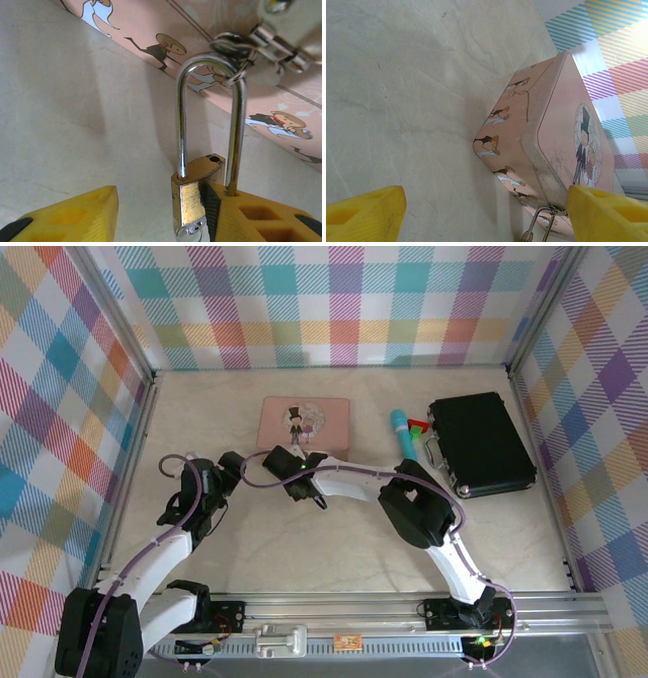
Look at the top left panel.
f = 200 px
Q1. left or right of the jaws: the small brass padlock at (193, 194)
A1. right

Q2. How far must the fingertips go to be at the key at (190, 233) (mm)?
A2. 30

